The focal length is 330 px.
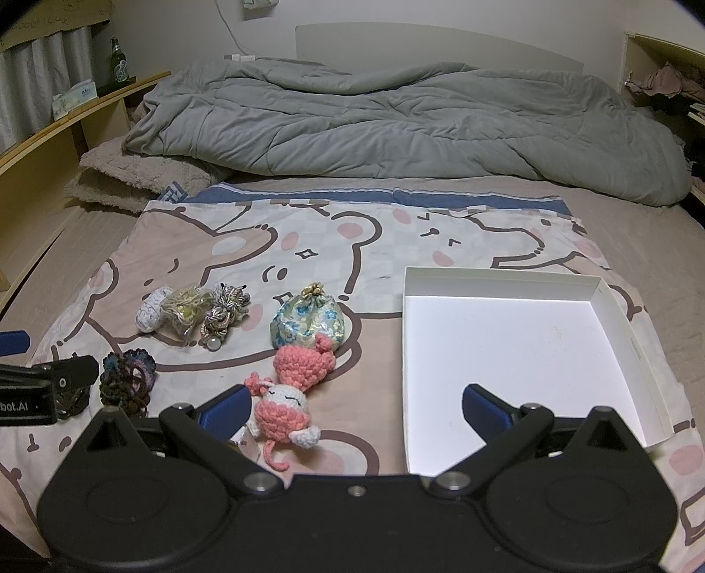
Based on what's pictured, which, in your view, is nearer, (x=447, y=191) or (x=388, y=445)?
(x=388, y=445)

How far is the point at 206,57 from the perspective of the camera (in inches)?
37.78

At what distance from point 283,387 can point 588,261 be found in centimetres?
55.0

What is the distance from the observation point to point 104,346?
39.3 cm

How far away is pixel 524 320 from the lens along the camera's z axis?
41.8 centimetres

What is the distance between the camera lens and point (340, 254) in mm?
529

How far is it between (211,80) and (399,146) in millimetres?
657

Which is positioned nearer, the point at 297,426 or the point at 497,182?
the point at 297,426

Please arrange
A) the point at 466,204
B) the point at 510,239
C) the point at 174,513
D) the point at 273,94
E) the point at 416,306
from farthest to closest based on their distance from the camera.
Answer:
the point at 273,94 > the point at 466,204 > the point at 510,239 > the point at 416,306 > the point at 174,513

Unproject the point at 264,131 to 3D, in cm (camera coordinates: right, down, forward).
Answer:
(-24.0, -43.7, 71.6)

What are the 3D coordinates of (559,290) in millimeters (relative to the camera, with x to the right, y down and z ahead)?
(303, -23, 432)

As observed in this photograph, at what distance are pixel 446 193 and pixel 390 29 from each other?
0.799m

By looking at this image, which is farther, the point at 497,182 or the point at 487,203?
the point at 497,182

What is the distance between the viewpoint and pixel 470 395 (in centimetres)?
12.0

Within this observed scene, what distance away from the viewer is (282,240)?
1.830 ft

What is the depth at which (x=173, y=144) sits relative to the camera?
0.657 meters

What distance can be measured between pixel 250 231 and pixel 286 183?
245 millimetres

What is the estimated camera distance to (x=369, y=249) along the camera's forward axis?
1.760 feet

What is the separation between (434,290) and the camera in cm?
44.7

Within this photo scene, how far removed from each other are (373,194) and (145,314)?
505 millimetres

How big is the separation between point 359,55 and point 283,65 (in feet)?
0.955

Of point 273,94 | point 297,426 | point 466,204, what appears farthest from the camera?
point 273,94

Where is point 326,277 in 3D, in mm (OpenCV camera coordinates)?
(-50, -43, 493)
